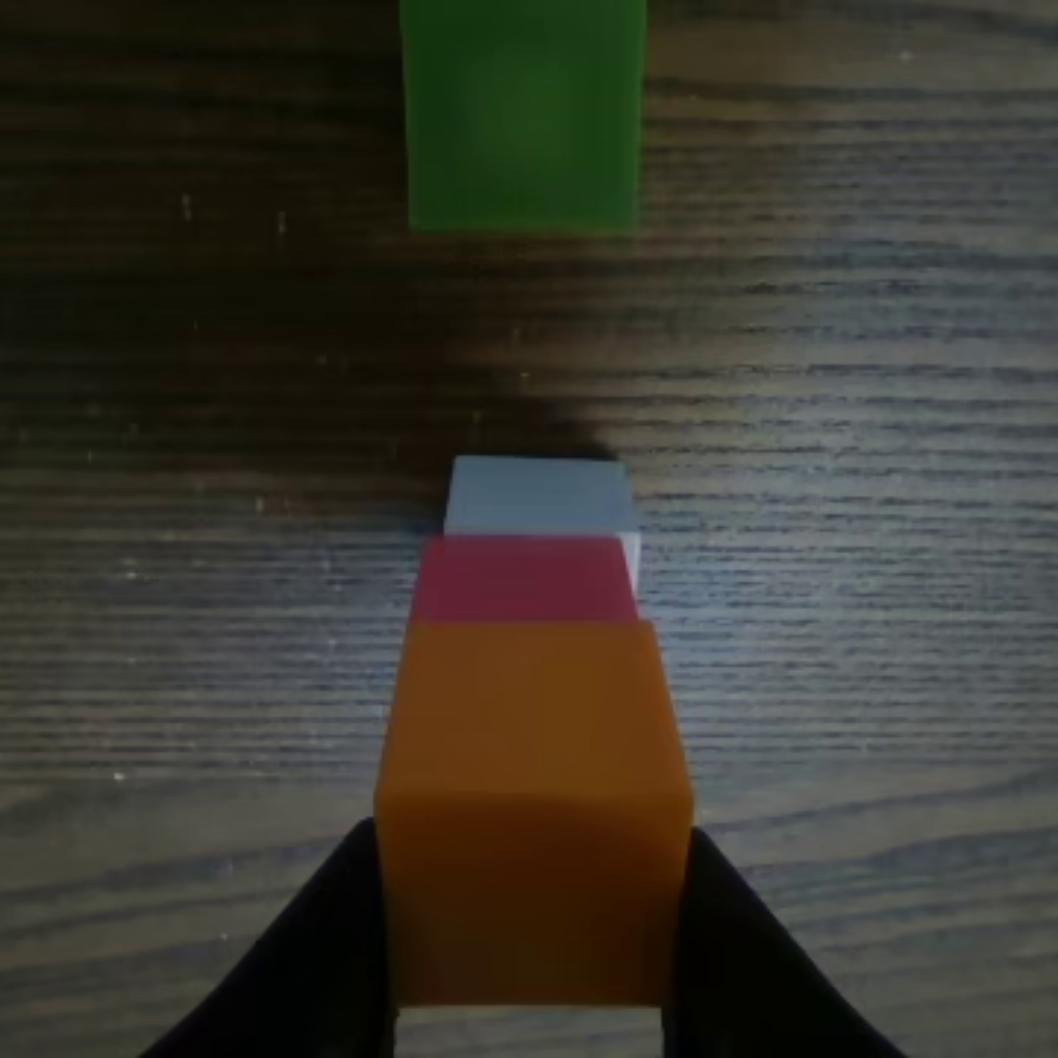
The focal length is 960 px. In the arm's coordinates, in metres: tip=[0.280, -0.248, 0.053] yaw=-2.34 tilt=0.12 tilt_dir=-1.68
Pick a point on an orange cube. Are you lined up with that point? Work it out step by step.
Orange cube: at (533, 777)
Going straight down, the gripper lands at: (519, 883)
Gap right in the picture ~ 0.001 m
Gap up in the picture ~ 0.020 m
Picture right, in the arm's axes = (cos(yaw), sin(yaw)) = (cos(-2.34), sin(-2.34)) = (-0.696, -0.718)
Picture up, in the arm's axes = (-sin(yaw), cos(yaw)) = (0.718, -0.696)
Move = gap right * picture right + gap up * picture up = 0.001 * (-0.696, -0.718) + 0.020 * (0.718, -0.696) = (0.014, -0.015) m
Target = tip + move = (0.280, -0.248) + (0.014, -0.015) = (0.294, -0.263) m
Length of the move = sqrt(0.014**2 + (-0.015)**2) = 0.021 m
Lined up (within 0.02 m)? 0.021 >= 0.02, so no
